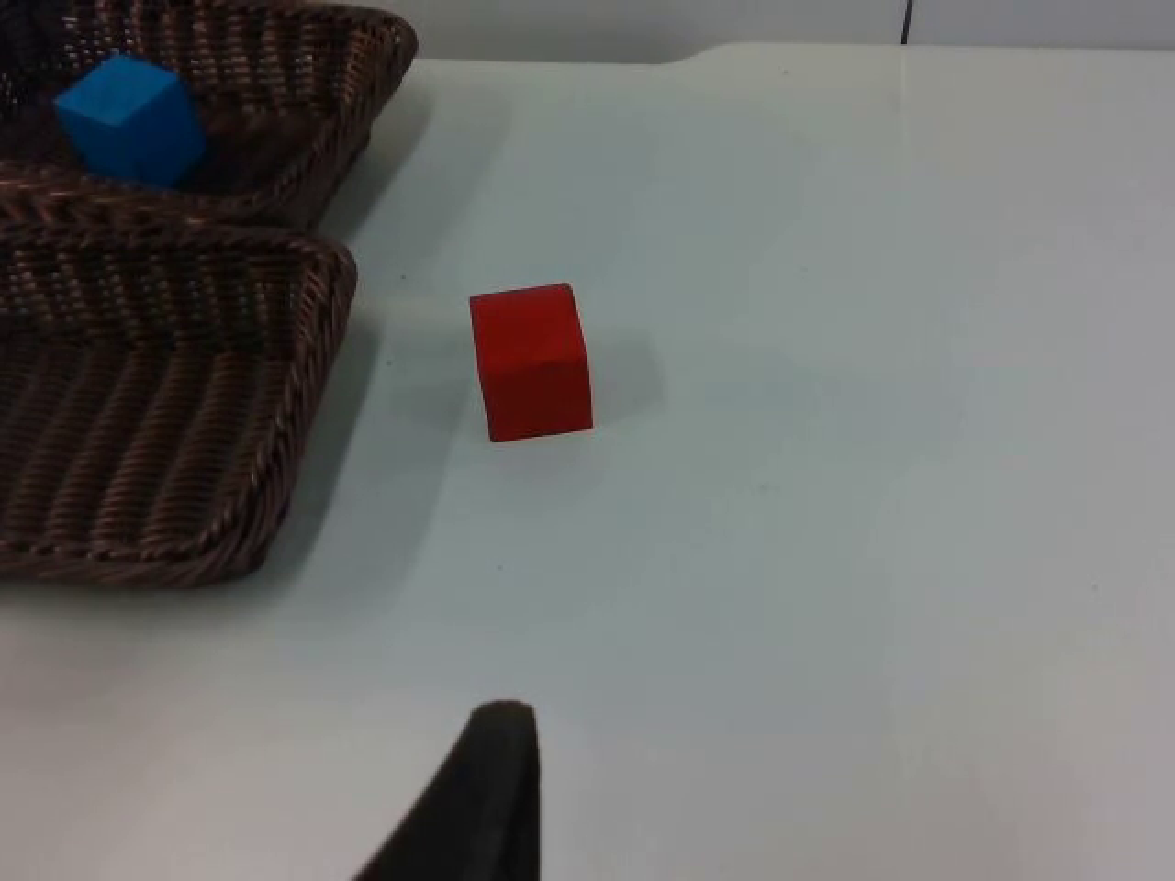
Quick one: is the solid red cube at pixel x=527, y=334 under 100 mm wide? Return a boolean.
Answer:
True
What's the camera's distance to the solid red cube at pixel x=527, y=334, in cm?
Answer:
About 48.7 cm.
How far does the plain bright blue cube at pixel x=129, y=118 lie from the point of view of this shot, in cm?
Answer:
About 59.0 cm.
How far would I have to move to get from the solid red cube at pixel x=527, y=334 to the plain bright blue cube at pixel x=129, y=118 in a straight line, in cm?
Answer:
About 26.8 cm.
